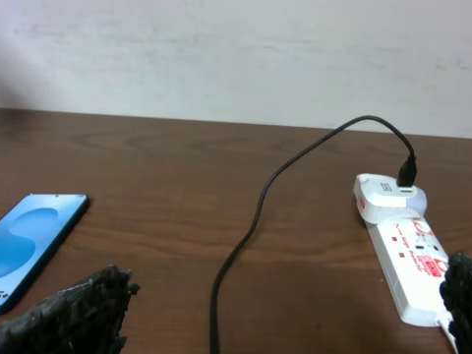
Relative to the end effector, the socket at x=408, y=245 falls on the right.
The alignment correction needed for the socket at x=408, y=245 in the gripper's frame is 0.129 m to the right and 0.122 m down.
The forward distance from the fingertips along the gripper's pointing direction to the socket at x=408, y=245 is 0.186 m.
